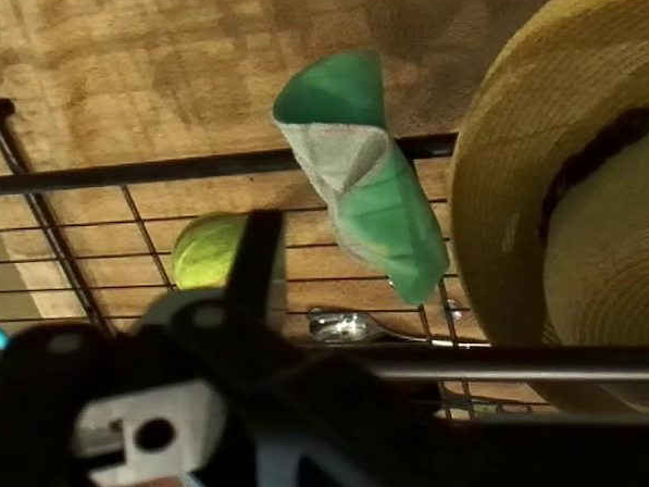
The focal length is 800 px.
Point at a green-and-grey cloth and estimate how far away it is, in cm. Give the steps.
Location: (363, 183)
Opposite edges: (316, 62), (401, 298)
Size in pixels = √((401 − 316)² + (298 − 62)²) = 251 px
True size ≈ 15.6 cm
Depth = focal length × true size ÷ size in pixels = 800 × 15.6 ÷ 251 = 49.7 cm
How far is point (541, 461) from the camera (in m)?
0.09
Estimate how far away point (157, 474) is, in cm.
11.5
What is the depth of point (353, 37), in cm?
61.4
